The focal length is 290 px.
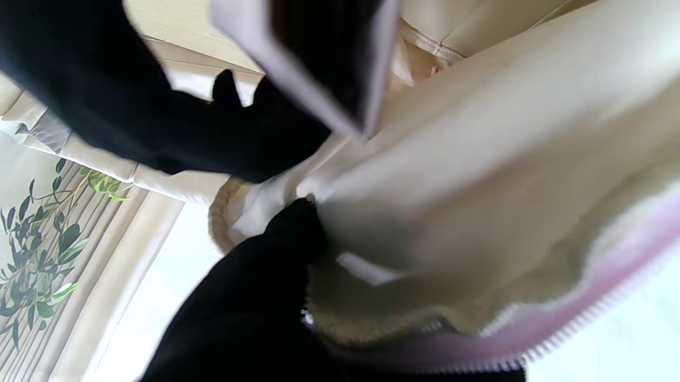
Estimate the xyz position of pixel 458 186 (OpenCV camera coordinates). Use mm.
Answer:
(50, -4, 111)

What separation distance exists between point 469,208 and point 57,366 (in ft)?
2.192

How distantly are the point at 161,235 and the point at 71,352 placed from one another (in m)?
0.229

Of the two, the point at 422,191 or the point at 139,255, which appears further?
the point at 139,255

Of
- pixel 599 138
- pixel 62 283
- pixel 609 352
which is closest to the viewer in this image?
pixel 599 138

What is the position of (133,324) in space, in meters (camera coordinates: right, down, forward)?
(-0.330, 0.218, 0.487)

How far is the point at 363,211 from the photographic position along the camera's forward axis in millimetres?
116

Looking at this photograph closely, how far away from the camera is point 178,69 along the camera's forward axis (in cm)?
61.1

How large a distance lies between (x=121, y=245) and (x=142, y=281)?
8.3cm

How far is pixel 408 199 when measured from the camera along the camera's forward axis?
11.4 cm

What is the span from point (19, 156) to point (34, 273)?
0.866 feet

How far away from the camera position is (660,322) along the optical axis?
42.9cm

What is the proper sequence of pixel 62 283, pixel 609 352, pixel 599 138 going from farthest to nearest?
pixel 62 283, pixel 609 352, pixel 599 138

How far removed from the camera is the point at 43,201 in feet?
1.825

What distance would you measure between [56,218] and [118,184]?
128mm

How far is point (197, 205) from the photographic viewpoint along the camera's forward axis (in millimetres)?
528

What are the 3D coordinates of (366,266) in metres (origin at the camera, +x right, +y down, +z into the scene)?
(0.015, 0.027, 0.113)

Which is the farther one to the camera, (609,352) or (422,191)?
(609,352)

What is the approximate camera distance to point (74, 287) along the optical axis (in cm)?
50.1

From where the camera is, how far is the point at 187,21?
0.505 m

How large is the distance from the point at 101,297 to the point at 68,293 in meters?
0.056

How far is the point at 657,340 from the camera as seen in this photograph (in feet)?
1.395

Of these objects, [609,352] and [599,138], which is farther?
[609,352]
